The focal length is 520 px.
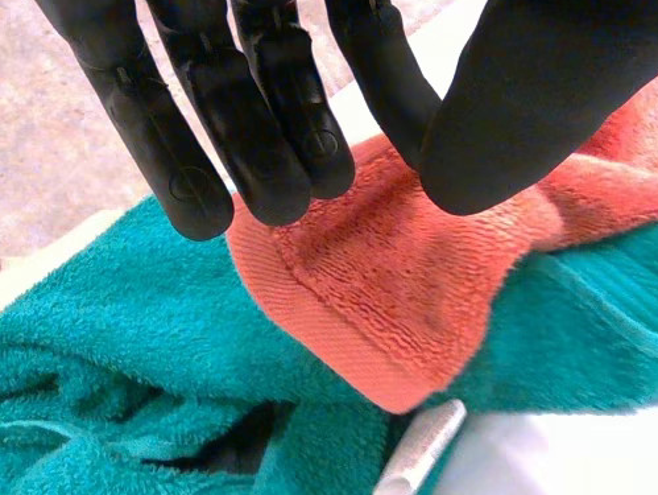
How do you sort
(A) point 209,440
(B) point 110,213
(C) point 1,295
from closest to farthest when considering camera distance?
(A) point 209,440, (C) point 1,295, (B) point 110,213

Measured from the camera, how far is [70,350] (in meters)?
0.233

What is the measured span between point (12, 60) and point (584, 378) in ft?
2.054

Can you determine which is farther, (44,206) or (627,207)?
(44,206)

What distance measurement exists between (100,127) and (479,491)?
58.0 cm

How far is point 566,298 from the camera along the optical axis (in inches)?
7.19

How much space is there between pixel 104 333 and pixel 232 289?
0.195ft

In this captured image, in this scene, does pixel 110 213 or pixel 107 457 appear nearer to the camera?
pixel 107 457

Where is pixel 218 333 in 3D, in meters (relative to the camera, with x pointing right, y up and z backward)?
(-0.048, -0.037, -0.226)

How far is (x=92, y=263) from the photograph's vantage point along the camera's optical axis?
0.812ft

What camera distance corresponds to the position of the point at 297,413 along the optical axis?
20.4cm

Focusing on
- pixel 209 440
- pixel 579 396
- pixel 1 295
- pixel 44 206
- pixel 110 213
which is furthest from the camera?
pixel 44 206

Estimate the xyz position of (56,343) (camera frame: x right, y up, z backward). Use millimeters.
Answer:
(-122, -43, -233)

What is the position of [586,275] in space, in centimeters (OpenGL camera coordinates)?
(9.2, -1.0, -18.3)

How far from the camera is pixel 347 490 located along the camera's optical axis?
0.618ft

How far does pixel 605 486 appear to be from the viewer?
178 mm

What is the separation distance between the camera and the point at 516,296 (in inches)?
7.54

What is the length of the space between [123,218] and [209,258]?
0.047m

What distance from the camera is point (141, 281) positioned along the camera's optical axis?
24.1 centimetres

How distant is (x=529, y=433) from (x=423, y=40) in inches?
24.21

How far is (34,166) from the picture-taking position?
59.7 centimetres

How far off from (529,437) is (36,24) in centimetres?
62.0

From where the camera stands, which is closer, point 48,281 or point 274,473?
point 274,473
